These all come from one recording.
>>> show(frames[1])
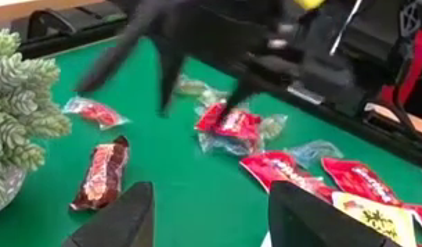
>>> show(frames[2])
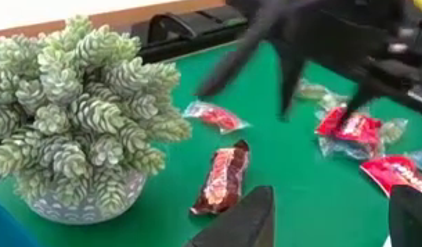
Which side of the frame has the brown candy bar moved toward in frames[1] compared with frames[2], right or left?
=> left
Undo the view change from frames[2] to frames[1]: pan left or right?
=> left
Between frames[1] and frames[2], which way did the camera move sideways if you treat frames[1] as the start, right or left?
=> left
